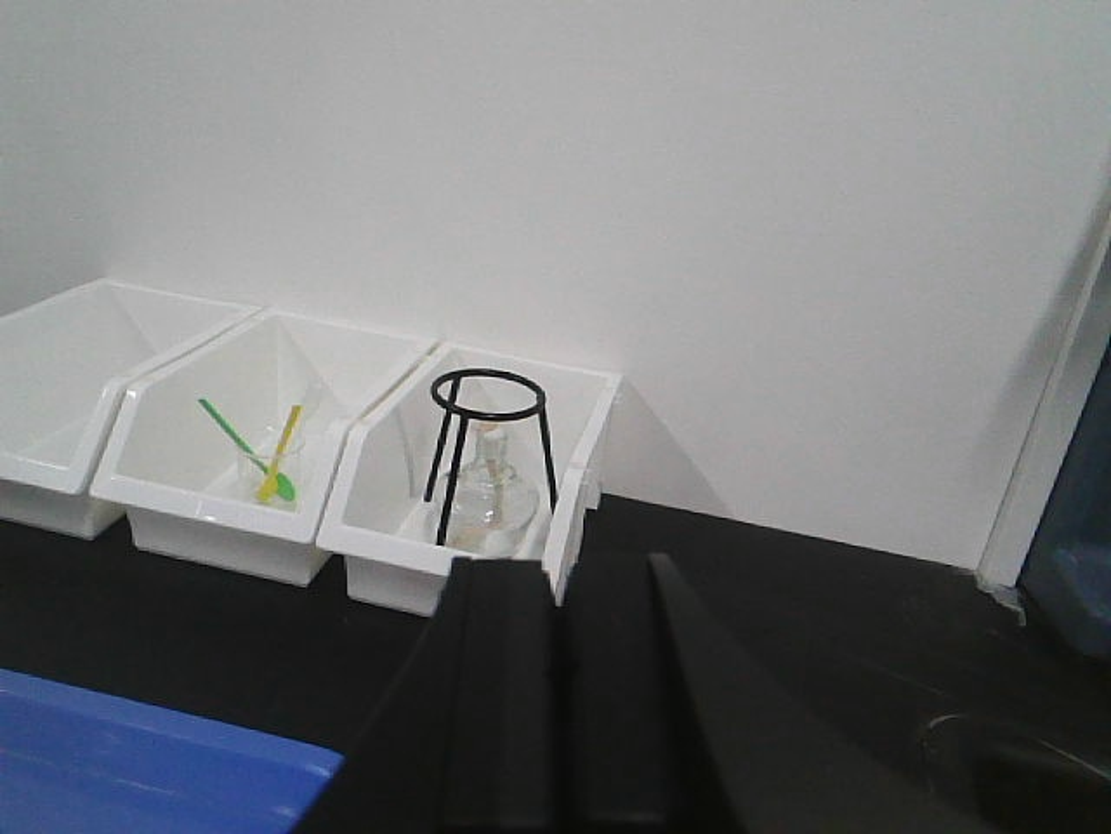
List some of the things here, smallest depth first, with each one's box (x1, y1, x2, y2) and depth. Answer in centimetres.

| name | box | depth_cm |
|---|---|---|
| blue plastic tray | [0, 669, 342, 834] | 43.1 |
| white plastic bin | [318, 344, 620, 615] | 60.0 |
| clear glass flask | [427, 422, 538, 558] | 61.4 |
| white plastic bin | [92, 311, 434, 586] | 62.7 |
| white plastic bin | [0, 280, 259, 539] | 73.4 |

